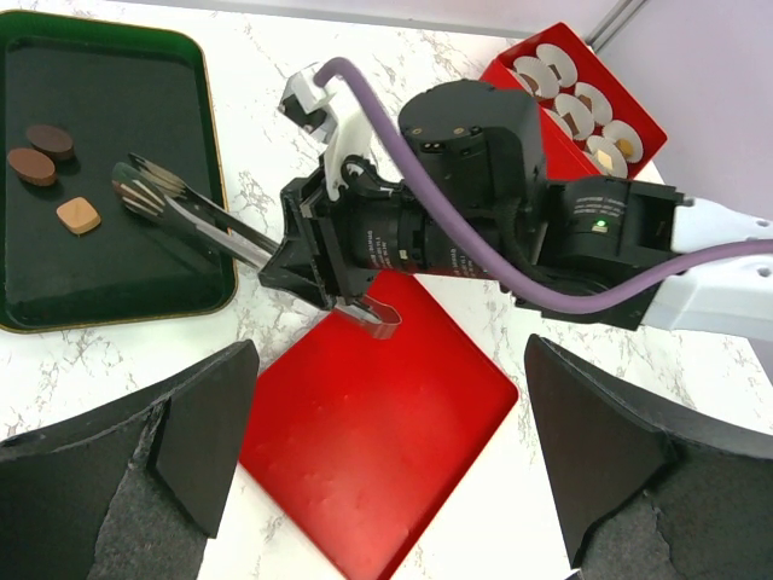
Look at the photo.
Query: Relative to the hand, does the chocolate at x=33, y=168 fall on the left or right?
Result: That's left.
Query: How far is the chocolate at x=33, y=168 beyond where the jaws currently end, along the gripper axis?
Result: 246 mm forward.
